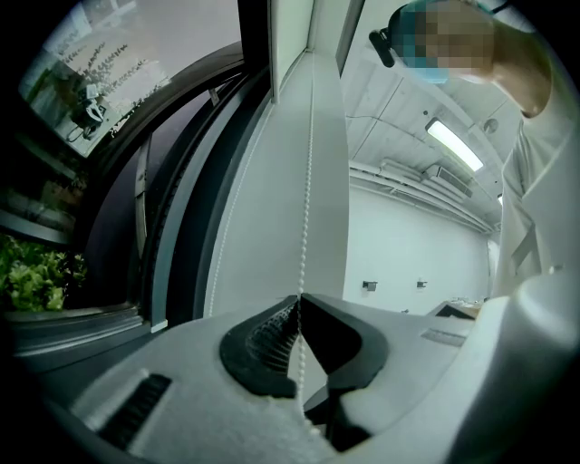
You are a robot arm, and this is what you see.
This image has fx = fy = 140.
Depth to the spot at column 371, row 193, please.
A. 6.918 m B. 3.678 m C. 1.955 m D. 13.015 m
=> C
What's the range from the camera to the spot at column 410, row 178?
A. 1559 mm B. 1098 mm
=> A
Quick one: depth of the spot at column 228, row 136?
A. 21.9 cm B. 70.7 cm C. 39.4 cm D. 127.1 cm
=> A
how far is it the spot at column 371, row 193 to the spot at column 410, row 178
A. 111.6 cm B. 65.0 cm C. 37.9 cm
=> B
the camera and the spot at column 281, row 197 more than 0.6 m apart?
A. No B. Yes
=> A
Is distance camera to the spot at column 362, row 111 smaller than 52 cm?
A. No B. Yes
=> A
